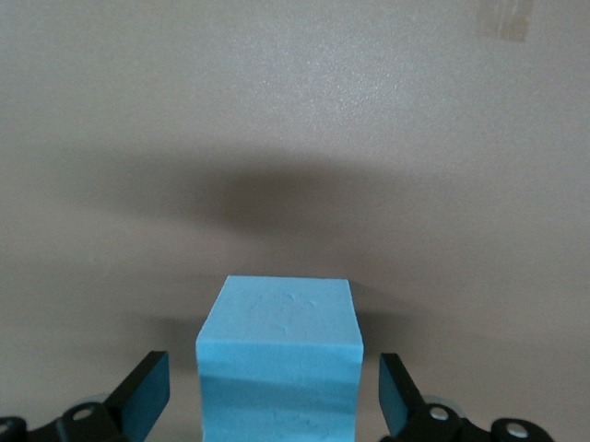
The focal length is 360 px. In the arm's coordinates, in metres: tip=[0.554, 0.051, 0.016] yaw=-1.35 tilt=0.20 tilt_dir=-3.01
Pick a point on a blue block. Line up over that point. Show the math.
Blue block: pixel (281, 369)
Spot straight below the gripper: (275, 359)
Error right in the picture ≈ 0.005 m
Error up in the picture ≈ 0.019 m, after correcting for the viewing angle (in raw pixels, the point is below the landing spot)
Picture right, in the arm's axes = (cos(yaw), sin(yaw)) = (cos(-1.35), sin(-1.35)) = (0.219, -0.976)
Picture up, in the arm's axes = (-sin(yaw), cos(yaw)) = (0.976, 0.219)
Move = error right · picture right + error up · picture up = 0.005 · (0.219, -0.976) + 0.019 · (0.976, 0.219) = (0.020, -0.001) m
Target = tip + move = (0.554, 0.051) + (0.020, -0.001) = (0.574, 0.050) m
Distance to move = √(0.020² + (-0.001)²) = 0.02002 m
Lined up before the move (within 0.02 m)? 0.02002 ≥ 0.02, so no
